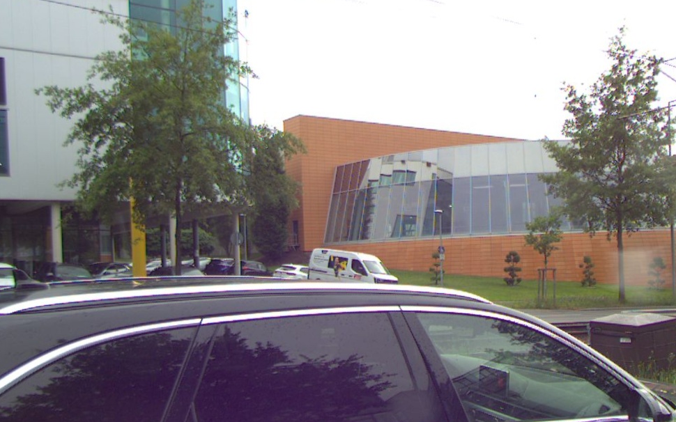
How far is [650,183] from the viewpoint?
1382 inches

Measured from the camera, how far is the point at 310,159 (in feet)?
211

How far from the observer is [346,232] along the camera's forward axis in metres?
61.2

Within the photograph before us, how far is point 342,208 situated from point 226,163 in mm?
38415

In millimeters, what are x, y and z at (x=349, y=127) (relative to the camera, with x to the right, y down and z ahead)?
(1145, -7769, 67235)

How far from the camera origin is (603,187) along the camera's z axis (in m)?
34.8

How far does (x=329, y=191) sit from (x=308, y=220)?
3631 millimetres

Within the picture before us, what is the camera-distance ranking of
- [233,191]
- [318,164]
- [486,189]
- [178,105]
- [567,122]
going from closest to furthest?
[178,105]
[233,191]
[567,122]
[318,164]
[486,189]

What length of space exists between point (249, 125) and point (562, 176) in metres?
17.3

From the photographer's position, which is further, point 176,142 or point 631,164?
point 631,164

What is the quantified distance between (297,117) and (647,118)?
33745mm

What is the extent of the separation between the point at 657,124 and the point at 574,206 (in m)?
6.13

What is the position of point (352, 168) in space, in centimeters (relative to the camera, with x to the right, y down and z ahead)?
(142, -394, 6705)

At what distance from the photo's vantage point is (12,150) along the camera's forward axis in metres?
32.0

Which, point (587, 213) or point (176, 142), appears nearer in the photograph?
point (176, 142)

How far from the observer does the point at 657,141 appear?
36.3 meters

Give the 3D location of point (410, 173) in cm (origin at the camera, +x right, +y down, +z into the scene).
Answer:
(613, -293, 5733)

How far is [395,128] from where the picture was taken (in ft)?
232

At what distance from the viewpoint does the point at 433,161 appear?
185 feet

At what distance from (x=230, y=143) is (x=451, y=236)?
105 ft

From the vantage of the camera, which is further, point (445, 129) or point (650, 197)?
point (445, 129)

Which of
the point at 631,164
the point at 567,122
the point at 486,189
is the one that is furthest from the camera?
the point at 486,189

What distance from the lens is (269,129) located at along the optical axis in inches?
1056
